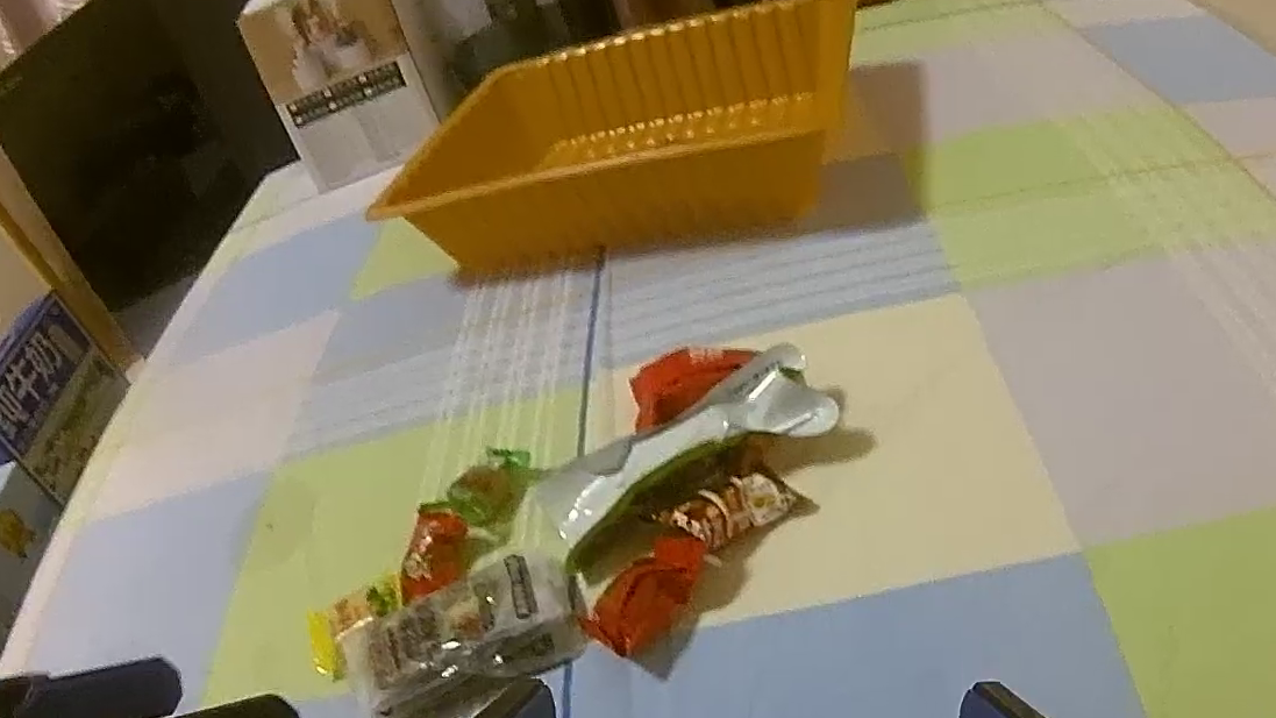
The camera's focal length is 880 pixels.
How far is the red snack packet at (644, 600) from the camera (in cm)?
29.8
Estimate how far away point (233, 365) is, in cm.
50.5
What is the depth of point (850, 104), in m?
0.526
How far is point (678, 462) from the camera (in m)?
0.307
